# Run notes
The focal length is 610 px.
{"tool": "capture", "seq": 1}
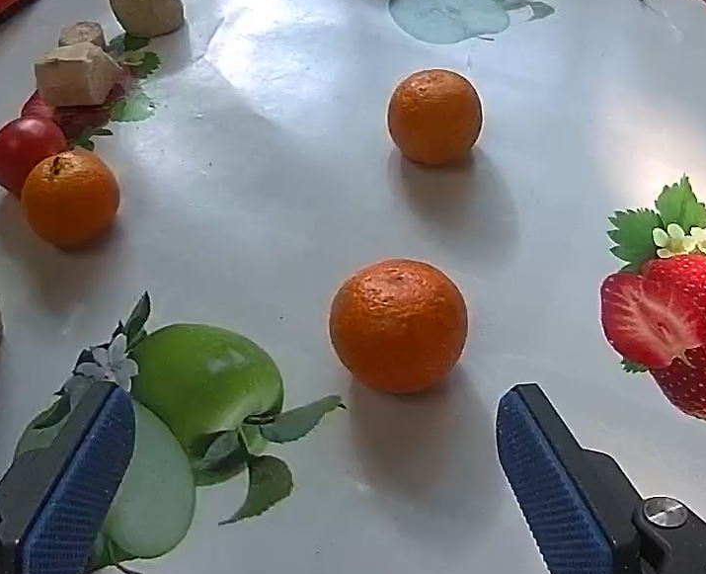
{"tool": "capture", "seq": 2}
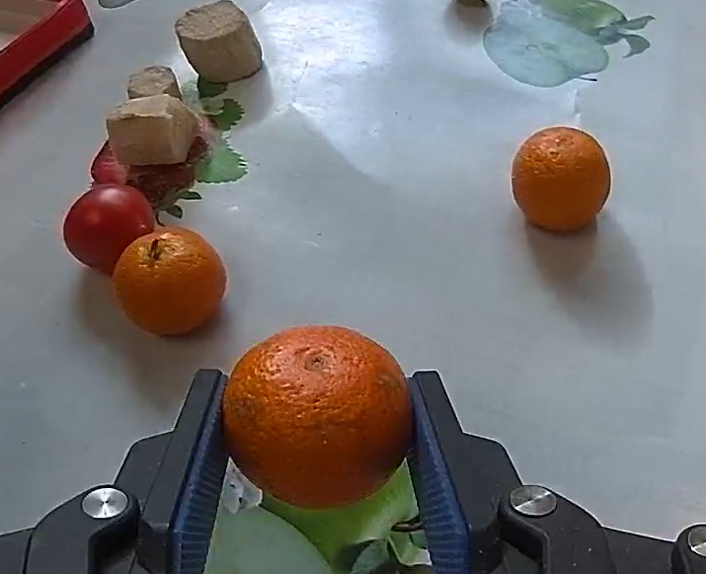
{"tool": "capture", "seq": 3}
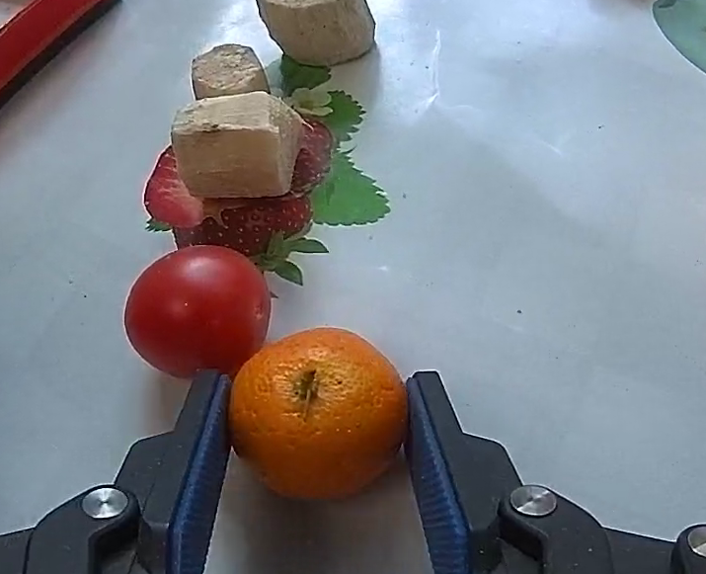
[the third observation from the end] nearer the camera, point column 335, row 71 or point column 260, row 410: point column 260, row 410
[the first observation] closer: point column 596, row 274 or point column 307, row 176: point column 596, row 274
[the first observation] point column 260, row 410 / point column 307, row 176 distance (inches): 3.7
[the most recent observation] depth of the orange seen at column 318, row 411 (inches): 4.2
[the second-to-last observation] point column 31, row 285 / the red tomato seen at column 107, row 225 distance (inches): 2.0
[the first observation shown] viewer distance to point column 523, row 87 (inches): 9.7
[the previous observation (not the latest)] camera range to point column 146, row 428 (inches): 6.9
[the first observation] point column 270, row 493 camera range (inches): 6.1
